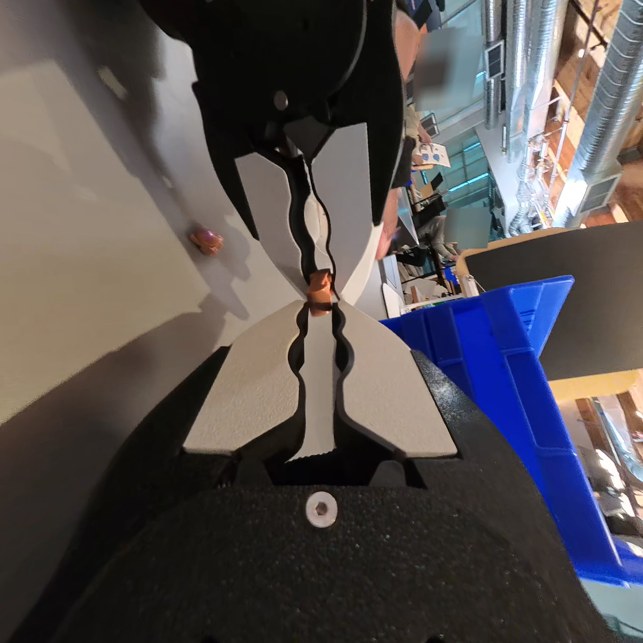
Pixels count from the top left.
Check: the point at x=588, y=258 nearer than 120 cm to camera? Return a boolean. True
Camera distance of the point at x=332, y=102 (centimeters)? 10.9 cm from the camera.
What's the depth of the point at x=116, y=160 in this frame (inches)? Approximately 5.8 in.
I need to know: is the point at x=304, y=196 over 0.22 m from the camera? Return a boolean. False
